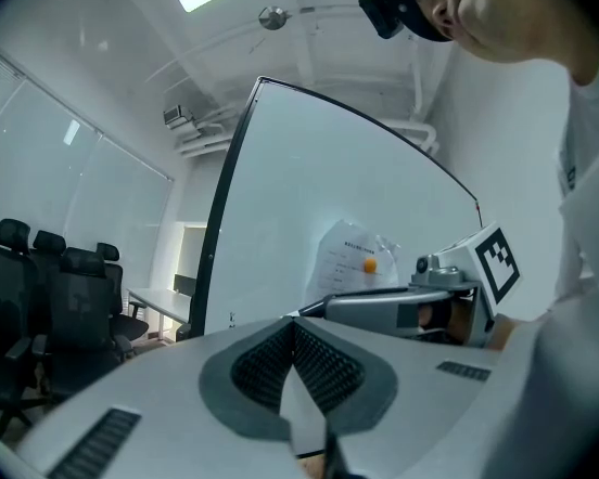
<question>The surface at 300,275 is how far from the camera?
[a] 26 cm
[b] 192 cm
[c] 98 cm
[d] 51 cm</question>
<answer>a</answer>
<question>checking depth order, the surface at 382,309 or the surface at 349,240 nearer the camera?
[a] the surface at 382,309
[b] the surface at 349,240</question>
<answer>a</answer>
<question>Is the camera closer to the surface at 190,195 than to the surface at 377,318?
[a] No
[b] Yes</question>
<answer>a</answer>
